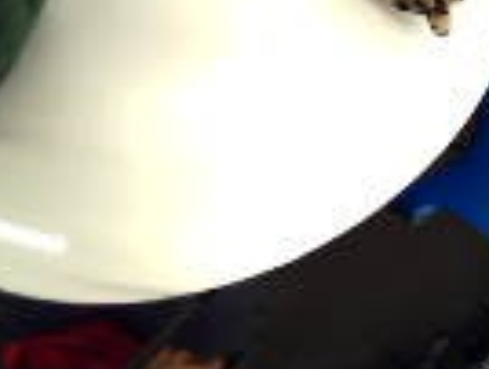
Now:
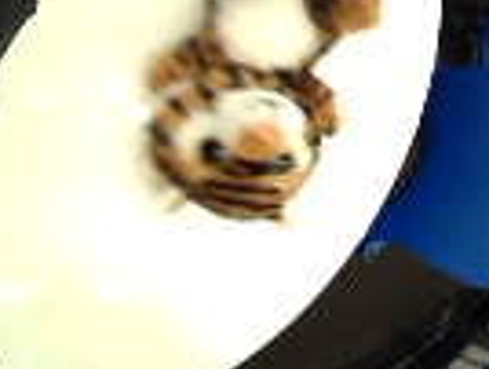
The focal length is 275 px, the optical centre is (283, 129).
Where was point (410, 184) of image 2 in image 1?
[469, 150]
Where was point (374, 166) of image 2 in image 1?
[477, 62]
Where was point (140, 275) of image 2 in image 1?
[286, 55]
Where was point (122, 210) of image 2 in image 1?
out of view
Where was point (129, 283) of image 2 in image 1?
[272, 60]
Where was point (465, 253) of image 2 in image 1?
out of view
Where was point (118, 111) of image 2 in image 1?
out of view
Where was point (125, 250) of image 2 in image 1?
[285, 20]
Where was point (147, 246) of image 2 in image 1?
[306, 26]
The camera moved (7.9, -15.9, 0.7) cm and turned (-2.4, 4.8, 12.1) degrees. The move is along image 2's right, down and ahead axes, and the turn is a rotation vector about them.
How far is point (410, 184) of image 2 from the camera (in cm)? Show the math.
In image 1: (469, 150)
Lens distortion: too large to triangulate
Depth by eye ≈ 54.2 cm
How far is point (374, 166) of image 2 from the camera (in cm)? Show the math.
In image 1: (477, 62)
Lens distortion: too large to triangulate
Depth by eye ≈ 25.9 cm
